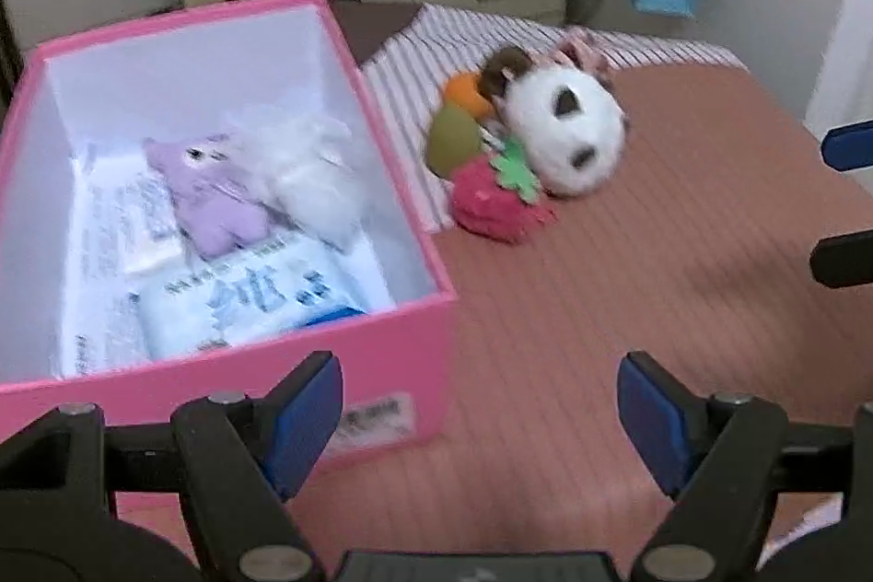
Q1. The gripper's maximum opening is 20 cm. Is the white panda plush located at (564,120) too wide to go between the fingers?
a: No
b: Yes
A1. a

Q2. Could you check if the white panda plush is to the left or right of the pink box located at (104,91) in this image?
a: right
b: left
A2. a

